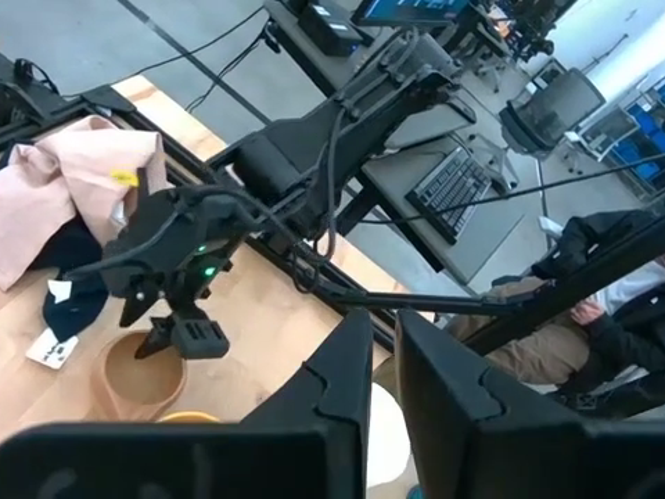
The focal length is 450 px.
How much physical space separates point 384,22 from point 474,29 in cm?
250.8

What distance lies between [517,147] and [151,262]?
12.449ft

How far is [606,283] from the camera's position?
607 mm

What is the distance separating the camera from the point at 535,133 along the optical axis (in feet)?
11.841

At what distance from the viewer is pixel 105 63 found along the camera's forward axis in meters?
2.084

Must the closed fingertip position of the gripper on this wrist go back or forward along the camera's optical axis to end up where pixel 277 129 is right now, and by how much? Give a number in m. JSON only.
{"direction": "forward", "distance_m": 0.316}

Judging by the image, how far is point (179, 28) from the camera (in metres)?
2.580

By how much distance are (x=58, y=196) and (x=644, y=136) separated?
5386 mm

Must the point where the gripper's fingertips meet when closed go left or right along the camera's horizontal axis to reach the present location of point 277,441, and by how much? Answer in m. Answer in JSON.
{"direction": "left", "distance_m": 0.017}

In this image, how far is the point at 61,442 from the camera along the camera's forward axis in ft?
0.116

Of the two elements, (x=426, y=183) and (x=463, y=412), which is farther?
(x=426, y=183)

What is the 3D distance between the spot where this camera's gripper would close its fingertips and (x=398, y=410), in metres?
0.324

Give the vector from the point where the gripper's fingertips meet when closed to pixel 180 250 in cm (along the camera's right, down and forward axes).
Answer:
(-13.5, -2.0, 25.5)

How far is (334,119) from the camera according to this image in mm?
436

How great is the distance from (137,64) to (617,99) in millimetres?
4515

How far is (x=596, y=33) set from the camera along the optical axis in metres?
4.322

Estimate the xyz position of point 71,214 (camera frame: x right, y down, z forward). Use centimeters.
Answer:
(-29.1, -3.9, 50.5)

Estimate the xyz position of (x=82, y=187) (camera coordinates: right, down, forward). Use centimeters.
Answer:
(-27.8, -6.9, 50.4)

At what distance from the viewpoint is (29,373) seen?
0.469 meters

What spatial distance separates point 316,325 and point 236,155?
386mm

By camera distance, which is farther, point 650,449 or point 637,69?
point 637,69

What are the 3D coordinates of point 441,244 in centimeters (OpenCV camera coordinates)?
(24.5, -1.1, 100.4)

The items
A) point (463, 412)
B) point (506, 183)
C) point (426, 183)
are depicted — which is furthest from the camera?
point (506, 183)

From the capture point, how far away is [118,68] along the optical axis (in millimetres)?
2108

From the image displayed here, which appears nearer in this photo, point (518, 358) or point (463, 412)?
point (463, 412)

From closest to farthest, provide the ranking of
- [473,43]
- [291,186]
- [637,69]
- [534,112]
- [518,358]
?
[291,186]
[518,358]
[473,43]
[534,112]
[637,69]

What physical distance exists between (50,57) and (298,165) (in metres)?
2.030
